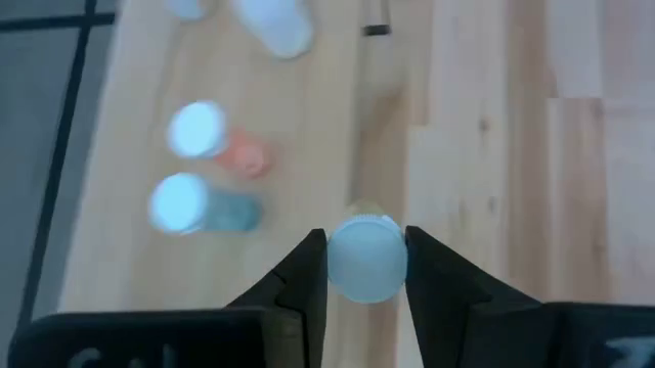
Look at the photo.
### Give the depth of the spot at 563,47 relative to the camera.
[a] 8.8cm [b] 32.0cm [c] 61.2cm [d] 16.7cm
b

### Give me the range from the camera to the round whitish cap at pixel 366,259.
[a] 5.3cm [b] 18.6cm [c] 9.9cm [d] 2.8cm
c

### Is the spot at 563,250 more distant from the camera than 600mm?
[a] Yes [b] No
b

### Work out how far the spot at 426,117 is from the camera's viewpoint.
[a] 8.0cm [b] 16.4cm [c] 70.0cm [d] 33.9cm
d

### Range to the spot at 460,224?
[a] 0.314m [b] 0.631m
a

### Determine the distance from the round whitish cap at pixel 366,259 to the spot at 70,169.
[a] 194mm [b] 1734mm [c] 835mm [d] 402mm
b

